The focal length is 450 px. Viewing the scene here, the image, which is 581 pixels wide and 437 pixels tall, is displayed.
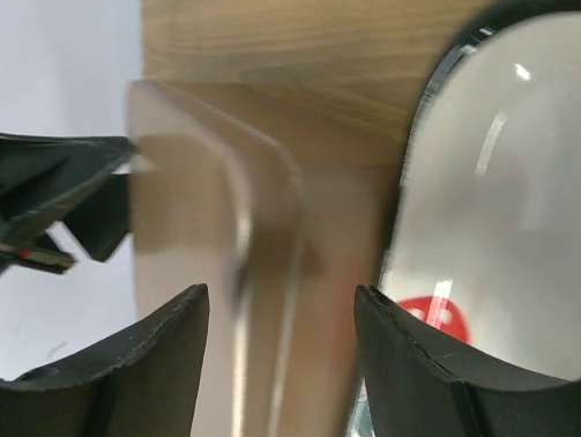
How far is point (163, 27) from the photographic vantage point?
1.329 feet

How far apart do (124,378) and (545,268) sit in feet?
0.373

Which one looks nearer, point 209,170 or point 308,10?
point 209,170

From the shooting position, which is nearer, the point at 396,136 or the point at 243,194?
the point at 243,194

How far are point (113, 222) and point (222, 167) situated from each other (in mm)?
184

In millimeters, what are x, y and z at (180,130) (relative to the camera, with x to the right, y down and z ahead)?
(-45, -36, 187)

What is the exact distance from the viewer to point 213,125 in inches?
6.80

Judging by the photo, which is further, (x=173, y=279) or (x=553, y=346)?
(x=173, y=279)

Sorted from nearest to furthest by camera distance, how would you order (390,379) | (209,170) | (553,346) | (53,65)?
(390,379) < (553,346) < (209,170) < (53,65)

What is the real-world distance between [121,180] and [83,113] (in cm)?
27.1

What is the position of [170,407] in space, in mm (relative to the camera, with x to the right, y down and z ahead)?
(-27, 43, 100)

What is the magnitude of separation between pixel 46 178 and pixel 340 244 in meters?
0.175

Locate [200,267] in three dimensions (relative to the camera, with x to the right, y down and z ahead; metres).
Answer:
(-0.036, 0.019, 0.178)

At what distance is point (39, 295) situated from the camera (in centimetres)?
56.7

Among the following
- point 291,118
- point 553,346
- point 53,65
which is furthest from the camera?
point 53,65

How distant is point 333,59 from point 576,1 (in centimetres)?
11.2

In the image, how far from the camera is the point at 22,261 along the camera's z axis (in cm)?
26.4

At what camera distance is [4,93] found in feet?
1.564

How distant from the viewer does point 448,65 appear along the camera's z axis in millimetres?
137

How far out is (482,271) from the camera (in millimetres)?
145

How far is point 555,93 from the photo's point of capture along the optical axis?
0.119 metres

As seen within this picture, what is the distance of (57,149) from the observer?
24.7cm

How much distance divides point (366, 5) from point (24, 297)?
556 mm
